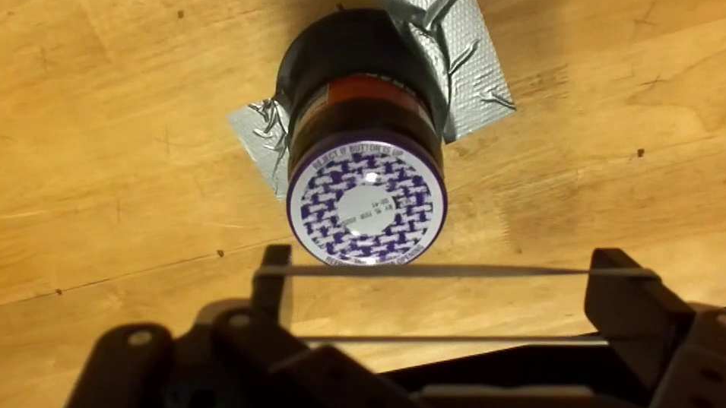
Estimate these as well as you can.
> If you measured straight from the point at (x=442, y=44) to the point at (x=406, y=42) with a ruler, what would you get, in centimeters?
2.2 centimeters
> Work out whether the point at (x=532, y=185) or the point at (x=312, y=30) is the more distant one.
the point at (x=532, y=185)
> Which would the camera see as farther away: the point at (x=442, y=44) or the point at (x=574, y=231)?
the point at (x=574, y=231)
> What's the extra depth of the point at (x=406, y=42) beyond the point at (x=420, y=175), in centimeters?
10.1 centimeters
> Need depth of the point at (x=401, y=41) from the camera. I need it in centimeters.
31.6 centimeters
